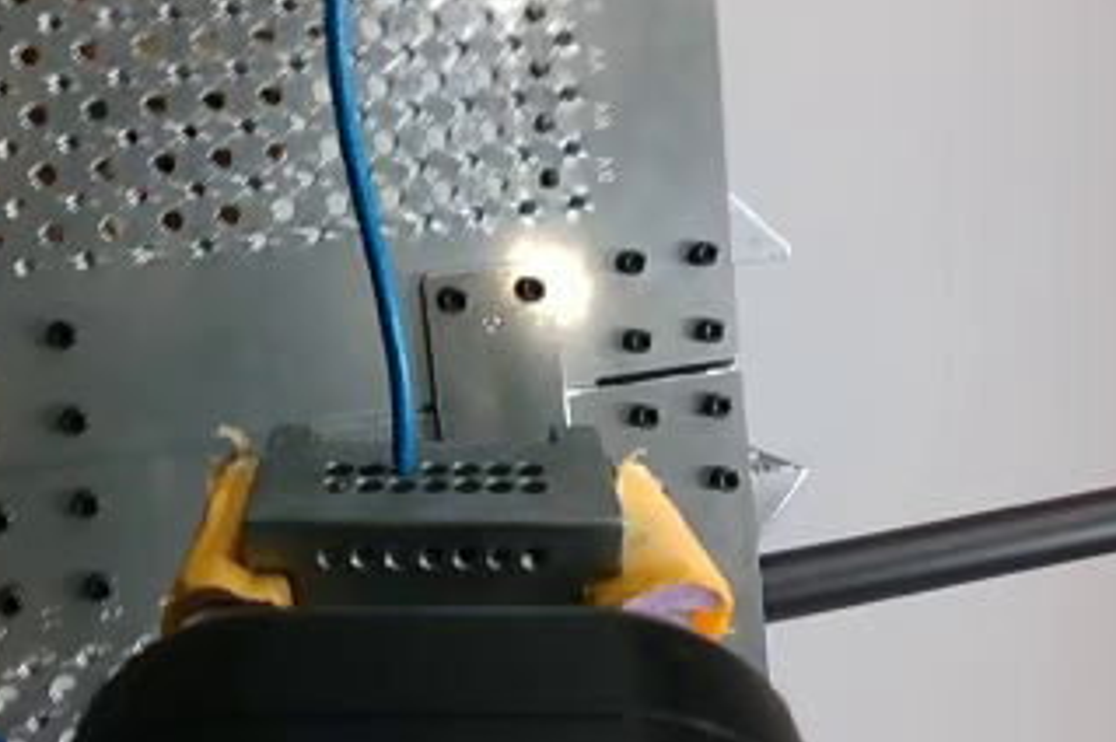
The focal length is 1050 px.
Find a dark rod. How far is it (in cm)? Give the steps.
Position in the image: (970, 544)
Edge pixels: (954, 520), (966, 582)
Apparent span = √((966 - 954)² + (582 - 520)²) = 63 px
Actual span ≈ 2.8 cm
Depth = focal length × actual span / apparent span = 1050 × 2.8 / 63 = 46.7 cm
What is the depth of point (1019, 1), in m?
0.444
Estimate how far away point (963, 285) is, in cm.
45.4
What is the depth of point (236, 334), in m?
0.379
